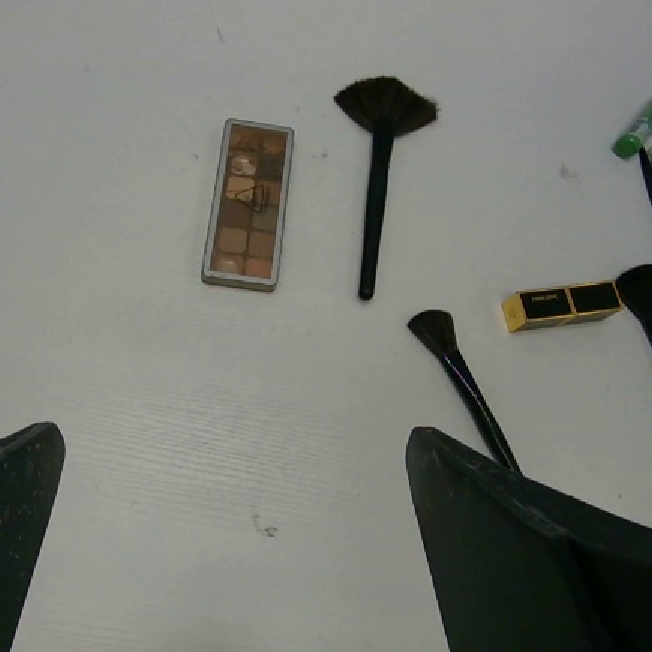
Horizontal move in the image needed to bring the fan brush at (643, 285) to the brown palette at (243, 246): left.
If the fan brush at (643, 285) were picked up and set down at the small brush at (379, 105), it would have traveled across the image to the left.
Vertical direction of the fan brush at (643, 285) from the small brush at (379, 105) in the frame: down
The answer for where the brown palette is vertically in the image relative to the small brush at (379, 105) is down.
